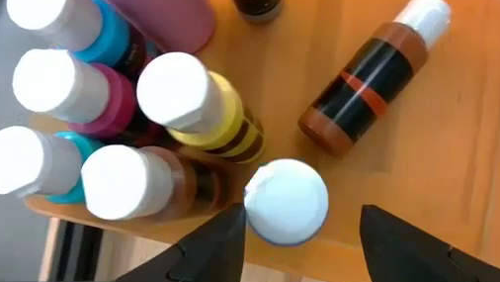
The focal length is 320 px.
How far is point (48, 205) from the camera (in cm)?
15.5
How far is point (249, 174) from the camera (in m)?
0.206
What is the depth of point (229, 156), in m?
0.171
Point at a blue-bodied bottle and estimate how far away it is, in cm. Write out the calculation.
Position in the image: (287, 201)
Edges: (255, 171), (316, 232)
Size in pixels = sqrt((316 - 255)^2 + (232 - 171)^2) = 86 px
Actual size: about 2.7 cm
Depth = focal length * actual size / size in pixels = 320 * 2.7 / 86 = 10.0 cm
